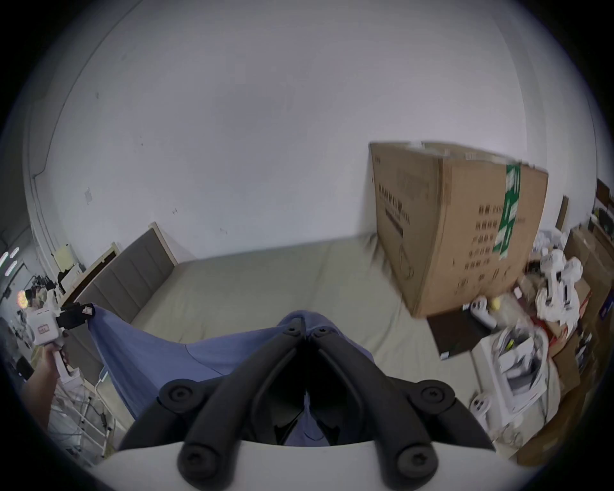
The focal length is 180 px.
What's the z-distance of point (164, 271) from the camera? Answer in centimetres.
~108.6 cm
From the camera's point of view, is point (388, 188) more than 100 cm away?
no
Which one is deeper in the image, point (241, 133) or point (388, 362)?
point (241, 133)
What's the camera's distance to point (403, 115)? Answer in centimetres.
~66.6 cm
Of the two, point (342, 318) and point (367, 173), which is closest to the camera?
point (342, 318)
